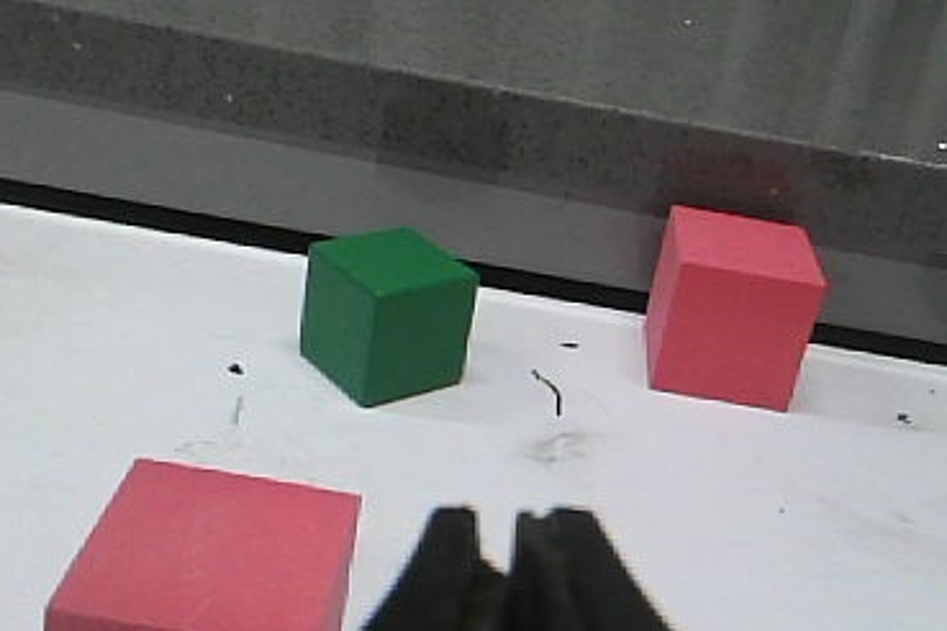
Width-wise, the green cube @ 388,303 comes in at 0.064 m.
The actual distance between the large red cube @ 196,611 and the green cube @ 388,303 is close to 0.196 m.
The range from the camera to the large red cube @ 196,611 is 0.274 m.
